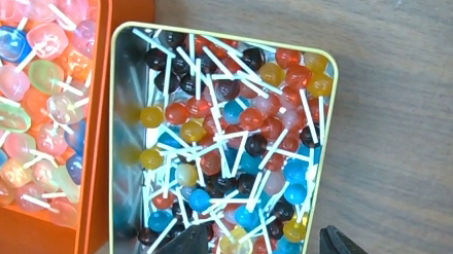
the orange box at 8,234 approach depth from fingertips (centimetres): 7
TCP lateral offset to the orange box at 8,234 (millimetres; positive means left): 173
